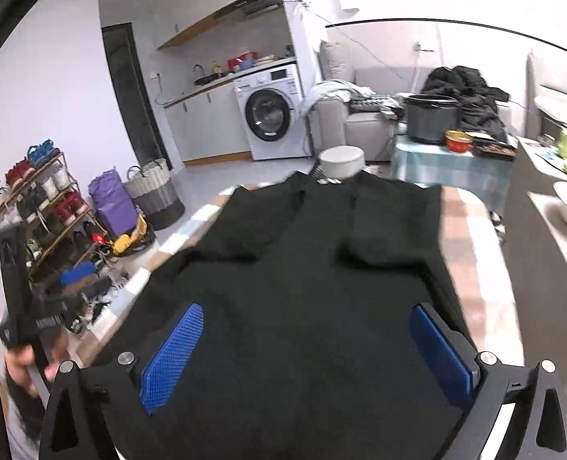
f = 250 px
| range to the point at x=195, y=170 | 114.6 inches |
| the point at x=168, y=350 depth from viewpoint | 3.3 inches |
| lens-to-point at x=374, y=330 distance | 10.6 inches |
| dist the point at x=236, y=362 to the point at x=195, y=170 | 116.9 inches |
